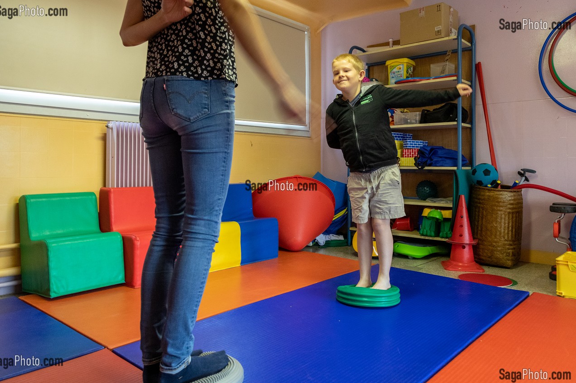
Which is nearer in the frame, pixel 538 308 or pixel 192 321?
pixel 192 321

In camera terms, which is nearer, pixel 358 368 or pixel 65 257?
pixel 358 368

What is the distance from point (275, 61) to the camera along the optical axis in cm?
100

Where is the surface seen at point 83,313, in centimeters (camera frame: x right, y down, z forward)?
(-98, 58, 208)

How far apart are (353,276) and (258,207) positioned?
122cm

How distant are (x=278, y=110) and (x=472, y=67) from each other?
314 cm

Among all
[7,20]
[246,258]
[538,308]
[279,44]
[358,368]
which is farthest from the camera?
[279,44]

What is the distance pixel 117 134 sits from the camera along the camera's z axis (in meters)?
2.89

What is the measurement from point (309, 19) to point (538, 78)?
291 centimetres

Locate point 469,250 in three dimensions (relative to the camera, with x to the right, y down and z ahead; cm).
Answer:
(134, 44, 326)

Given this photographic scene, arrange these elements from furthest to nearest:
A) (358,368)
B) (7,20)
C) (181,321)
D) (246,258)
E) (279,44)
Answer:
(279,44) > (246,258) > (7,20) > (358,368) > (181,321)

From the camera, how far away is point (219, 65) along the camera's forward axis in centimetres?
107

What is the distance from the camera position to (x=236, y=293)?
7.83 feet

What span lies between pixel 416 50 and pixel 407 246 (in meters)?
1.75

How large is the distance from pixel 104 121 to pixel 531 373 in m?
2.78

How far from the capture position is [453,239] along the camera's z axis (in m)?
3.32

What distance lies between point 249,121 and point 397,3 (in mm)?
1595

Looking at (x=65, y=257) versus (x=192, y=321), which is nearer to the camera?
(x=192, y=321)

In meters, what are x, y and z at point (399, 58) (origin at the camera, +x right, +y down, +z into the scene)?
(1.04, -1.24, 4.06)

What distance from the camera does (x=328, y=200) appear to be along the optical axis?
3.75 m

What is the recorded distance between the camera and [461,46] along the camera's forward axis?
343cm

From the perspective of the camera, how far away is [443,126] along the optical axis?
3.72 meters

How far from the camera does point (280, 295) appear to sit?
2338 millimetres
